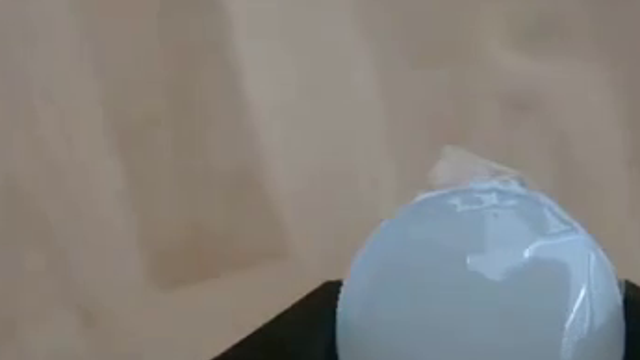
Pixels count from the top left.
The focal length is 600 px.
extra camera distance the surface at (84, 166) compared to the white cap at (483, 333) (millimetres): 128
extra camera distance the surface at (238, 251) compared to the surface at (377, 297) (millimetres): 126
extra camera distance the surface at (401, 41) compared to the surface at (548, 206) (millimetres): 135
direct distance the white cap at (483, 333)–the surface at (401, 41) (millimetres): 156
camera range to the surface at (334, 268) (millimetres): 218
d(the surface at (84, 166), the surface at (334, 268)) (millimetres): 92
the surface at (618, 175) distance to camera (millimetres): 226
